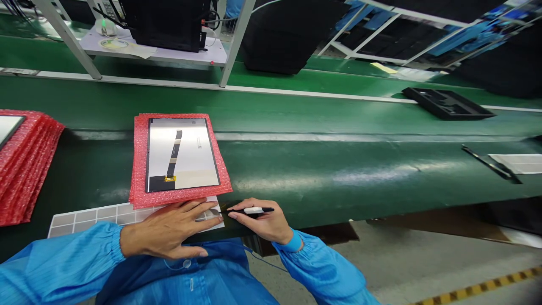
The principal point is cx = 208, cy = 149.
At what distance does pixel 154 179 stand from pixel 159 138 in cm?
12.8

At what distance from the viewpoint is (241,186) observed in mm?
354

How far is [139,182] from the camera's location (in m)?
0.269

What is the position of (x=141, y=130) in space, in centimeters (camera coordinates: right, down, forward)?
(-16.4, -6.1, 32.8)

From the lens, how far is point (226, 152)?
397 mm

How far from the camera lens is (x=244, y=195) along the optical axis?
13.48 inches

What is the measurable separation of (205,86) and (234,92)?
128 millimetres

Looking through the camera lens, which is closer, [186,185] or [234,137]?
[186,185]

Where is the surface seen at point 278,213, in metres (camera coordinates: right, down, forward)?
(0.127, 0.154, 0.243)

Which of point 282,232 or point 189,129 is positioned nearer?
point 282,232

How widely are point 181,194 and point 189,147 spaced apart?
0.450 feet

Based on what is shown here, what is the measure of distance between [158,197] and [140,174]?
73 mm

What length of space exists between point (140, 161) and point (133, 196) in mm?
89

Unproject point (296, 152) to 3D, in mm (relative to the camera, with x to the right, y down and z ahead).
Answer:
(284, 13, 430)

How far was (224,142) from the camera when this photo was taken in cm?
41.3

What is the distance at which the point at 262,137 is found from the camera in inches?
17.14

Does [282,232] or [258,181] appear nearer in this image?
[282,232]

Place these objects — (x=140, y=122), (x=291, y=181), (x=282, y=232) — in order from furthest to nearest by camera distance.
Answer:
1. (x=291, y=181)
2. (x=140, y=122)
3. (x=282, y=232)

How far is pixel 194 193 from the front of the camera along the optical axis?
0.275 meters

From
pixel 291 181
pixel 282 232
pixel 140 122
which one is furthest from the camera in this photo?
pixel 291 181

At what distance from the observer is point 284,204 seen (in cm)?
33.6

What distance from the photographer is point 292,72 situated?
2.316 ft

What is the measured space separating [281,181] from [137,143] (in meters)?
0.394
